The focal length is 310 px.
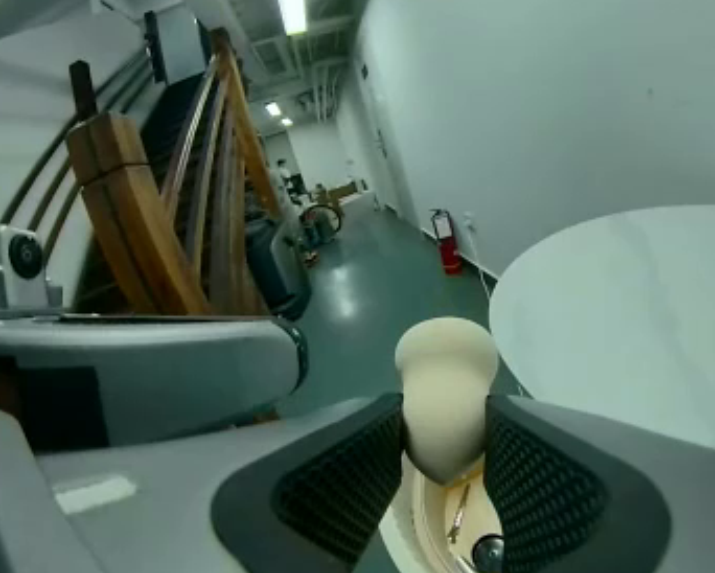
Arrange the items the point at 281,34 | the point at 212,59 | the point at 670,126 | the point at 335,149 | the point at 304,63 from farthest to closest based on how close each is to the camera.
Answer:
the point at 335,149 > the point at 304,63 > the point at 281,34 > the point at 212,59 > the point at 670,126

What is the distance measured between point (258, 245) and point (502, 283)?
188.0 cm

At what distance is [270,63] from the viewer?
3.379 meters

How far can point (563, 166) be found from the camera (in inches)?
30.03

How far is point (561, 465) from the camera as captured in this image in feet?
0.206

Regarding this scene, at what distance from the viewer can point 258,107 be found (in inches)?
153.83

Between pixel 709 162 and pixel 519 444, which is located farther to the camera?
pixel 709 162

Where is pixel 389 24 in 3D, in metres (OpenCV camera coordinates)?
(0.123, -1.728, 1.688)

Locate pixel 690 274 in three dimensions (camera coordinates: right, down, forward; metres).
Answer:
(0.374, 0.000, 0.235)

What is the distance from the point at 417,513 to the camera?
1.115ft

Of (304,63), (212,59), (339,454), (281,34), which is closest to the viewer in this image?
(339,454)

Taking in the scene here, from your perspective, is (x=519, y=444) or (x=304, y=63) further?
(x=304, y=63)

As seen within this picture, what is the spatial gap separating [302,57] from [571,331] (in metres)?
4.155

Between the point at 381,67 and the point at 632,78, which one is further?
the point at 381,67

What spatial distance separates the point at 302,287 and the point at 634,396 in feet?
7.980

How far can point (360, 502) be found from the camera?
0.092 meters

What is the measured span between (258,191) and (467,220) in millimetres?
1813

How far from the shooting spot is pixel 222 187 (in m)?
1.623

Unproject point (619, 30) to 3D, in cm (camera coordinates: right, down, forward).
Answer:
(52.4, -54.1, 38.0)

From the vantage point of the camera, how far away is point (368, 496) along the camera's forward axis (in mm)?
95

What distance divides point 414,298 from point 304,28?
2.516 meters

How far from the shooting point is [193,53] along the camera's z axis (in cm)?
340.7

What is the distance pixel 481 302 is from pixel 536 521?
1762 mm
